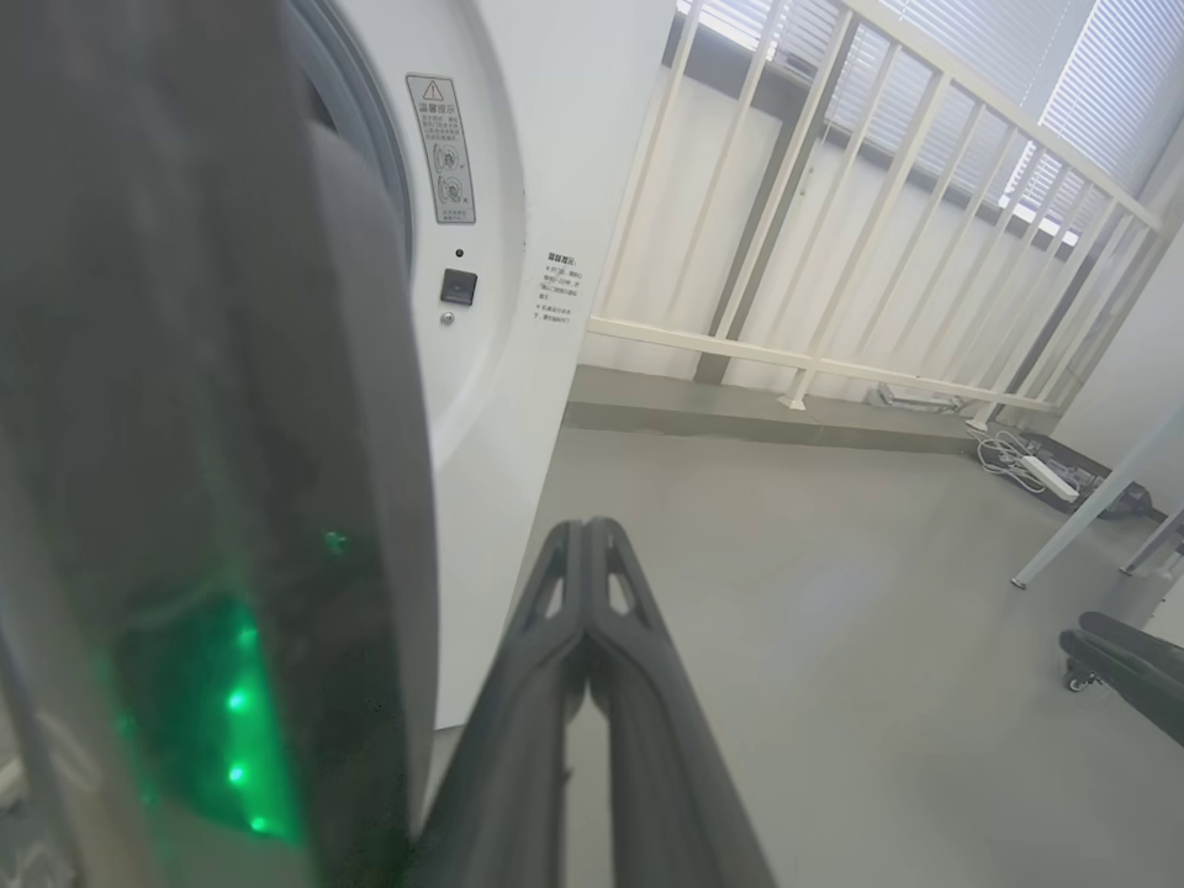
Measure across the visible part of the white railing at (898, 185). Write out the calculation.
Actual span ≈ 76.9 cm
Opposite edges: (828, 373), (948, 54)
Span in the image = √((948 - 828)² + (373 - 54)²) = 341 px
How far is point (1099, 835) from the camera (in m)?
0.71
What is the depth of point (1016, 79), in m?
1.49
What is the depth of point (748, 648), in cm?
85.8
